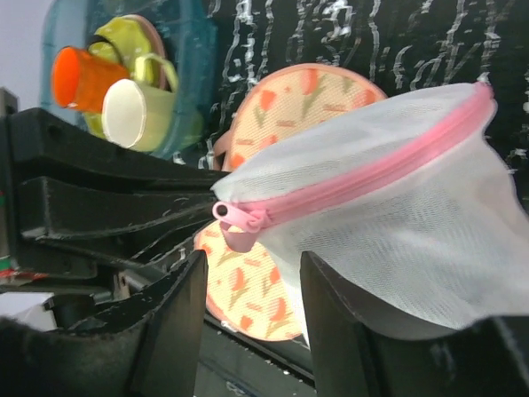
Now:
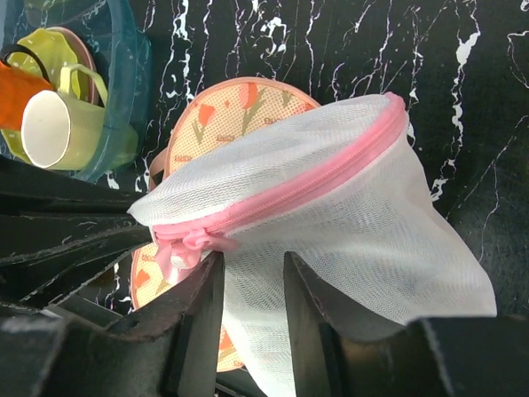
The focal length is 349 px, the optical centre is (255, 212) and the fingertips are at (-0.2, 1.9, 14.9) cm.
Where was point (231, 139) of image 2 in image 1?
[290, 125]
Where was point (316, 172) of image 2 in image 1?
[374, 166]
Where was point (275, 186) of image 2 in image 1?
[333, 177]
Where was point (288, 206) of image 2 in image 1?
[343, 197]
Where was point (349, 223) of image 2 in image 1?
[404, 218]
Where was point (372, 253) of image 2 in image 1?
[428, 250]
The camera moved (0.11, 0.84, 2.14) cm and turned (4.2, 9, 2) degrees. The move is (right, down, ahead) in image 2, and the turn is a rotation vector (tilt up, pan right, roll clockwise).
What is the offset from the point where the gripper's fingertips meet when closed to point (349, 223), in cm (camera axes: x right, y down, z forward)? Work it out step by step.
Same point in image 1: (404, 218)
Lens distortion: small
Without the rotation = (404, 218) rotated by (-4.2, -9, -2) degrees = (344, 239)
Shift in y = 239 - 223 = 16 px
Pixels from centre = 239 - 212 = 27 px
Depth = (focal length * move down - pixels from centre * move ahead) / shift = (349 * 0.84 - 27 * 2.14) / 16 = (293.16 - 57.78) / 16 = 235.38 / 16 = 14.7 cm
Right of the camera = (x - centre x) * depth / focal length = (349 - 255) * 14.7 / 349 = 4.0 cm
Down from the camera = (y - centre y) * depth / focal length = (223 - 212) * 14.7 / 349 = 0.5 cm
Offset = (right, down, depth) - fingertips = (4.0, 0.5, 14.7) - (-0.2, 1.9, 14.9) = (4.2, -1.4, -0.2) cm
Between the fingers? maybe
